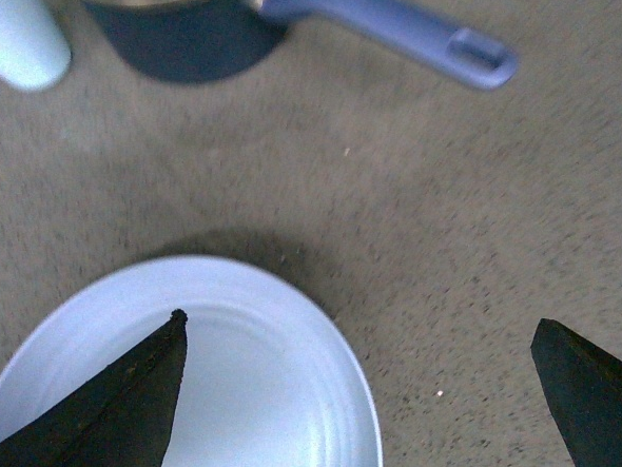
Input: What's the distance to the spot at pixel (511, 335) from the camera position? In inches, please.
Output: 10.3
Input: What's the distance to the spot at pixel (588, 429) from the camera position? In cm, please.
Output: 8.2
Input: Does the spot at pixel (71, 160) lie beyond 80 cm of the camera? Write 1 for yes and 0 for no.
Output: 0
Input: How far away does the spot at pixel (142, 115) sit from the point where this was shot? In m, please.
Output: 0.331
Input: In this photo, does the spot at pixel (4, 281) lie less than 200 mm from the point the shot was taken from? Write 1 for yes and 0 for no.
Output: 0
